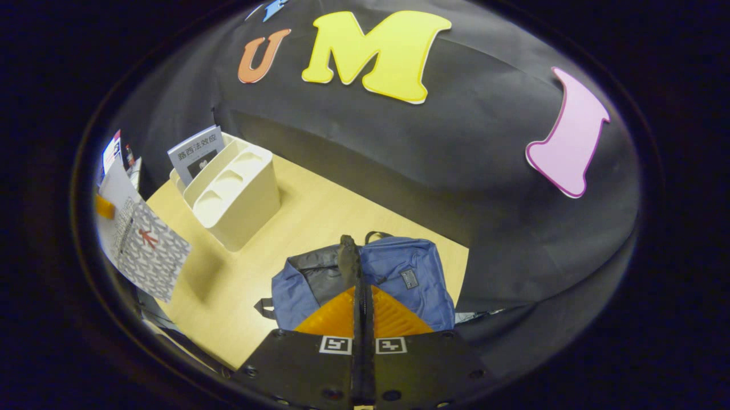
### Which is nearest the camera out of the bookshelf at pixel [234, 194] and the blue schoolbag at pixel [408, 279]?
bookshelf

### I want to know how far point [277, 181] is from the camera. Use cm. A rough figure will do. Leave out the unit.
58

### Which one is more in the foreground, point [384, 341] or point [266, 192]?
point [384, 341]

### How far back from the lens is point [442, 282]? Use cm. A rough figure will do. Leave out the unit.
36

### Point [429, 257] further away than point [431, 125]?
Yes.

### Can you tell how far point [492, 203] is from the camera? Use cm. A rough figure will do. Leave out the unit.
34

